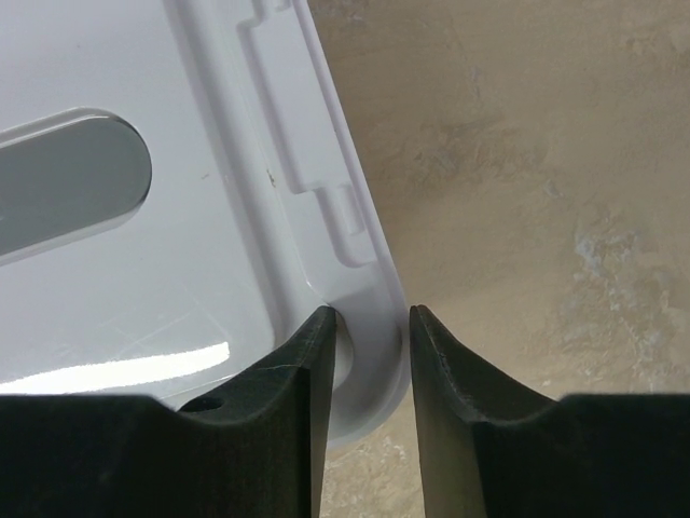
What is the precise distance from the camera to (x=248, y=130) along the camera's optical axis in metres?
0.146

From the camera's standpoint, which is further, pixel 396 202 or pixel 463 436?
pixel 396 202

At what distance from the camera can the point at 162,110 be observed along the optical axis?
0.480 feet

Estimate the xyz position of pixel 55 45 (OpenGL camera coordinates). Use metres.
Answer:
(-0.087, 0.064, -0.147)

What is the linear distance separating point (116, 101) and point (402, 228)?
7.31 inches

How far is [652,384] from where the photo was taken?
0.289 meters

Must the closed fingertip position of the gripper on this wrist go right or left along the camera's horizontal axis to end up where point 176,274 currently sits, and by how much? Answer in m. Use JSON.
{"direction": "left", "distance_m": 0.061}

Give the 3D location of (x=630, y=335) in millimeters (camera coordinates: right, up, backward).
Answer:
(185, -49, -289)

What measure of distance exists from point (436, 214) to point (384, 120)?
0.067m

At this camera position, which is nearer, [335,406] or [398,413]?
[335,406]

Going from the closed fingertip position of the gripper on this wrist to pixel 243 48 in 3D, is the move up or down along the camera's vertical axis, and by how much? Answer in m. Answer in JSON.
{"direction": "up", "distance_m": 0.081}

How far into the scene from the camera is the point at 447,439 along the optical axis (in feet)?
0.244

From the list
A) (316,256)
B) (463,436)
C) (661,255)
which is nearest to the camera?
(463,436)

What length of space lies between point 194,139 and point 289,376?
0.291 ft

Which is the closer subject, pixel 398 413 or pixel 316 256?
pixel 316 256

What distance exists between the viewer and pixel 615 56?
28.5cm

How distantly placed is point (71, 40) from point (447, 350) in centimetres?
14.2

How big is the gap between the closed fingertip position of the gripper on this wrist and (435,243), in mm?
157

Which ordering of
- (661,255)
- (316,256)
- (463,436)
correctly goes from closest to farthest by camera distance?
(463,436)
(316,256)
(661,255)

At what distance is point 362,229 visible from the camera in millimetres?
146

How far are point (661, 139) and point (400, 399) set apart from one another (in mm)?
259

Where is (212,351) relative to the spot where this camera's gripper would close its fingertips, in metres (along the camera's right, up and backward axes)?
(-0.050, -0.011, 0.001)

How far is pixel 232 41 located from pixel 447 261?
19.4 cm

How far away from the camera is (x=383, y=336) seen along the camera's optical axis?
14.7 centimetres

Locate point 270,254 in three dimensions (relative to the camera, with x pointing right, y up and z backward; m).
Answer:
(-0.023, 0.001, -0.146)

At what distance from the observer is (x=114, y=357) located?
5.89 inches

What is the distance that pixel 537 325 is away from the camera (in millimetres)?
293
